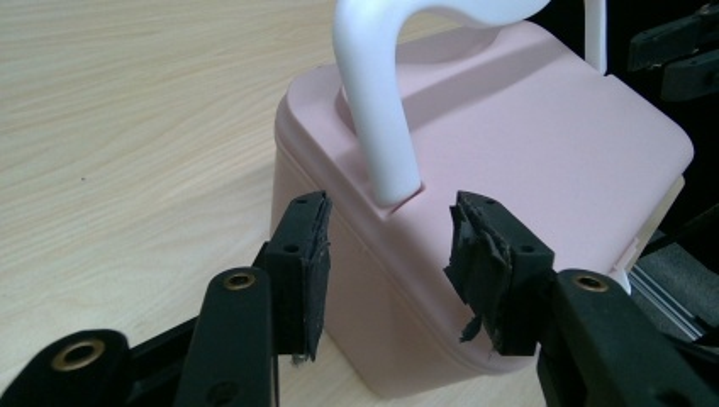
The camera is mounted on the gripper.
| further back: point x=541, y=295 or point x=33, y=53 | point x=33, y=53 |
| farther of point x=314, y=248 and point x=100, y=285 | point x=100, y=285 |
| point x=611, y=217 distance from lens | 0.17 m |
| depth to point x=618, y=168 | 0.19 m |
